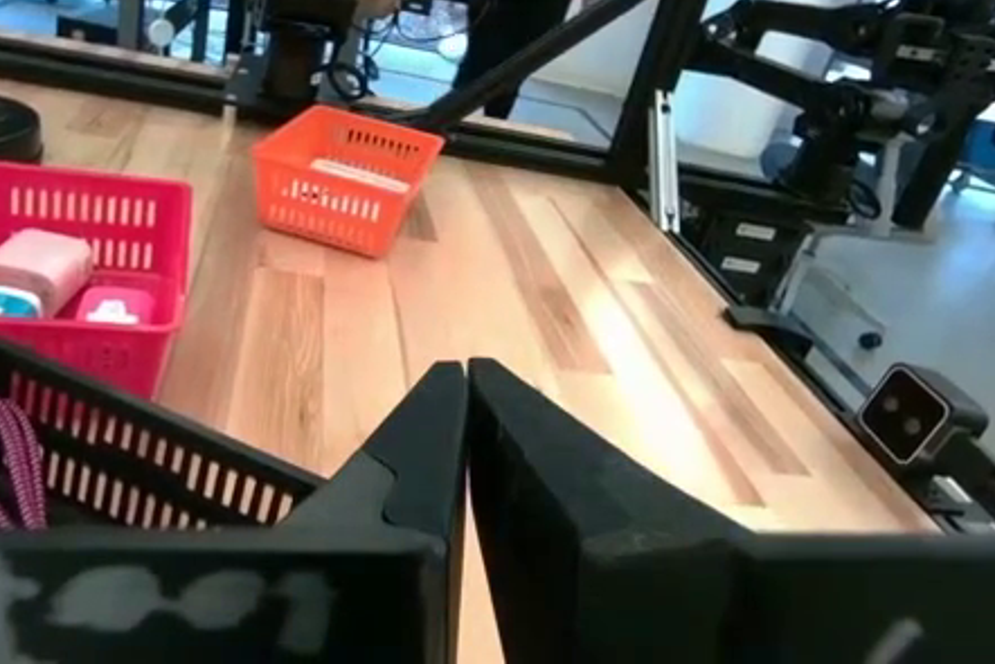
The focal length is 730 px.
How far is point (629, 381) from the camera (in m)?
0.441
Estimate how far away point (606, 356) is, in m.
0.463
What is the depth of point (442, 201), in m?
0.644
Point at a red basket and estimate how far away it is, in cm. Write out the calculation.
Location: (323, 205)
Edges: (252, 155), (413, 198)
Apparent size = √((413 - 252)² + (198 - 155)²) = 167 px
Actual size ≈ 11.4 cm
Depth = focal length × actual size / apparent size = 730 × 11.4 / 167 = 49.8 cm
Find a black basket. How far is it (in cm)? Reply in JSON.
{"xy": [147, 471], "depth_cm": 25.6}
